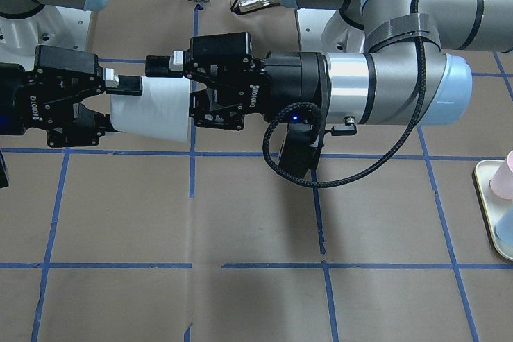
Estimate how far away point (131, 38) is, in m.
1.120
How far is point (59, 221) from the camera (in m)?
0.888
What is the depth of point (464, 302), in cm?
83.8
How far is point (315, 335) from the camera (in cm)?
80.1
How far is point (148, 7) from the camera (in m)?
1.169
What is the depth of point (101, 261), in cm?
85.0
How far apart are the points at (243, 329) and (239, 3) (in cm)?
78.5
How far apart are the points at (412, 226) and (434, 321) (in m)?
0.178
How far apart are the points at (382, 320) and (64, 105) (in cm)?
61.9
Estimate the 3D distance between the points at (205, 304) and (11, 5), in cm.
70.4
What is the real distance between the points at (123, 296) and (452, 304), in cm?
56.5
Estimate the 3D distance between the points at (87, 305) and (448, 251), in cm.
65.1
